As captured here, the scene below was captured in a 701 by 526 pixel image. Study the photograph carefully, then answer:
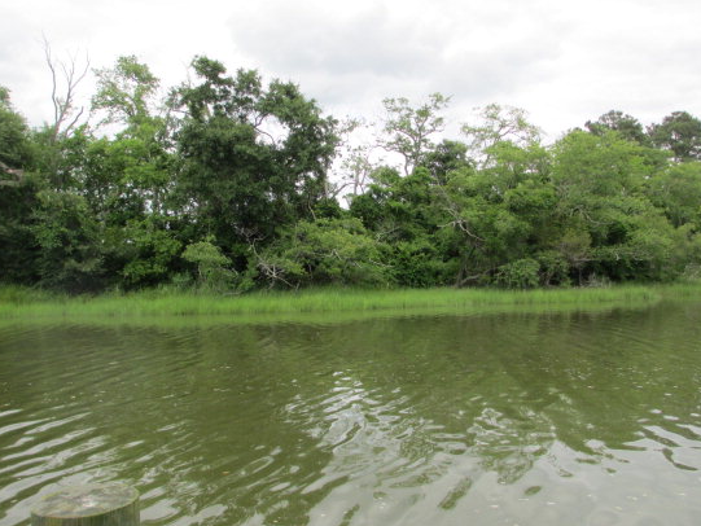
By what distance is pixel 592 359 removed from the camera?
32.7 ft

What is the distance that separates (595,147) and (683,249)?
901 cm

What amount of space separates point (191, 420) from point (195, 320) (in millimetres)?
11995

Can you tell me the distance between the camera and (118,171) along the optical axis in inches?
1091

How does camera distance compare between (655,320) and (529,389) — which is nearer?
(529,389)

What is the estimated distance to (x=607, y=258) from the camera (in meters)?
27.2

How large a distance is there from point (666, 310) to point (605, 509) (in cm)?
1812

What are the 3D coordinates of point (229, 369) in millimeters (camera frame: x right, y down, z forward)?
(-2163, 1926, 9716)

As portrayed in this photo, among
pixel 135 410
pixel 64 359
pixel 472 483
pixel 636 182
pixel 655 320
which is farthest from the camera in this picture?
pixel 636 182

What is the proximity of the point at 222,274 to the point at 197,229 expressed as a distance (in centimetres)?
371

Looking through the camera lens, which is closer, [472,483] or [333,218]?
[472,483]

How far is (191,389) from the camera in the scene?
8.32m

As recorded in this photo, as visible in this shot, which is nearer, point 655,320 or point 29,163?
point 655,320

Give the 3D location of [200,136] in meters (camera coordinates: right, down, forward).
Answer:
(-6.30, -5.31, 22.84)

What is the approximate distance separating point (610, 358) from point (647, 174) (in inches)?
1274

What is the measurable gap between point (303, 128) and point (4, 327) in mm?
13655

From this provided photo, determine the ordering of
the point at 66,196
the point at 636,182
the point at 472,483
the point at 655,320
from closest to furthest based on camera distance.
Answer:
1. the point at 472,483
2. the point at 655,320
3. the point at 66,196
4. the point at 636,182

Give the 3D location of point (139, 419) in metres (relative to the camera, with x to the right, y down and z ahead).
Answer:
(-2.67, 1.98, 6.87)

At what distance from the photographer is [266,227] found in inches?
1002

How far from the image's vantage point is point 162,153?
27342 millimetres

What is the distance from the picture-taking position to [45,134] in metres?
28.1

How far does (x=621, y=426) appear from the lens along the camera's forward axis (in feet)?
20.0

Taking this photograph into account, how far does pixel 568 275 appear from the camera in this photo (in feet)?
92.6
